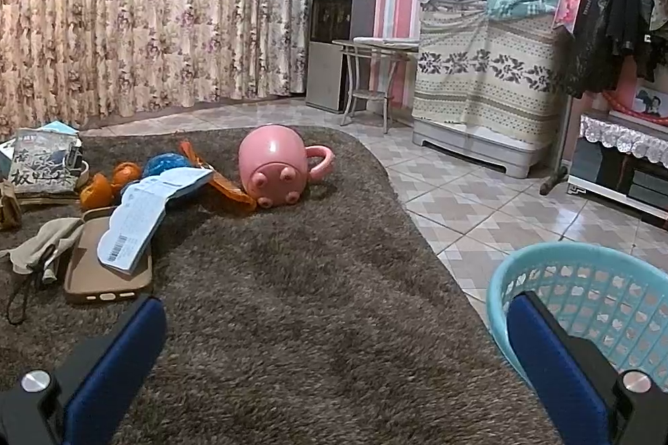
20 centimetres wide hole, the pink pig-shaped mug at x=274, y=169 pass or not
Yes.
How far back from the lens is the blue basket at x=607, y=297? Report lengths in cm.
Close to 38.2 centimetres.
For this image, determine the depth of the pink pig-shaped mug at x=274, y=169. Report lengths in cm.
It's about 41.9 centimetres away.
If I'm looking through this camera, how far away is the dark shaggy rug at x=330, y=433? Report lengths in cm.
I'd say 19.6 centimetres.
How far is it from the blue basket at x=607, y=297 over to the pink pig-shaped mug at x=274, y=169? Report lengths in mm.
About 400 millimetres, straight-line.
